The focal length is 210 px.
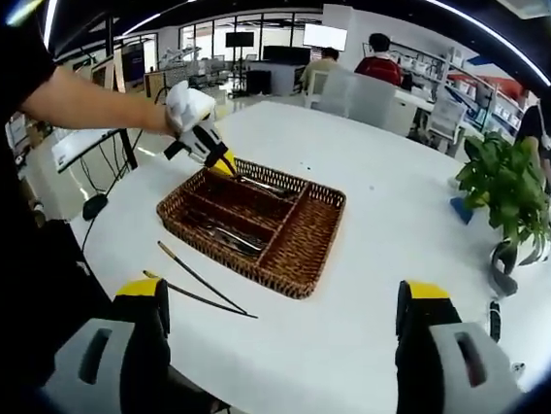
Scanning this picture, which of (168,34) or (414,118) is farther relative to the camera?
(168,34)

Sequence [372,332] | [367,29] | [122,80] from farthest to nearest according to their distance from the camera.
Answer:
[122,80] → [367,29] → [372,332]

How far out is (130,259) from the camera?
1.111ft

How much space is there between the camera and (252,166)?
520 millimetres

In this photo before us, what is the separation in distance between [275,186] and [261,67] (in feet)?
14.291

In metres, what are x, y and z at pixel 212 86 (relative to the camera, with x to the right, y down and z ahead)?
(-1.708, -3.177, 4.616)

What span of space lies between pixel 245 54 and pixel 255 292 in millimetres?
5845

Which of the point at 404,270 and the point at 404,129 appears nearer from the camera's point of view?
the point at 404,270

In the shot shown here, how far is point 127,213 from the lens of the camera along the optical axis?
1.424 ft

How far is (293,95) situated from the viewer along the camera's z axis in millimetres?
4042

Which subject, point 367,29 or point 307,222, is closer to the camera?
point 307,222

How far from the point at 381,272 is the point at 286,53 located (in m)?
4.939

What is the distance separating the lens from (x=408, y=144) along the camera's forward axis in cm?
92.6

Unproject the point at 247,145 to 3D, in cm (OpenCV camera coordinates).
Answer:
(-9.8, -21.6, 69.3)

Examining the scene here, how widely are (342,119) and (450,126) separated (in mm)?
2040

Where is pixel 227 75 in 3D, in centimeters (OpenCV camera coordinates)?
(-137.3, -363.7, 473.8)

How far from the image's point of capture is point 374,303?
31.1cm

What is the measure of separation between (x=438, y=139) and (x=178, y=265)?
2.982 meters

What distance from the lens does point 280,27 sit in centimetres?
393.3

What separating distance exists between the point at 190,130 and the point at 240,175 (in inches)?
8.52

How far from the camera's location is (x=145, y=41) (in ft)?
12.049

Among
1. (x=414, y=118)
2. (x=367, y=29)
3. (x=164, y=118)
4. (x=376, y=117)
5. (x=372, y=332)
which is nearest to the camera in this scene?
(x=372, y=332)

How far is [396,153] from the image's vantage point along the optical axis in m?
0.827
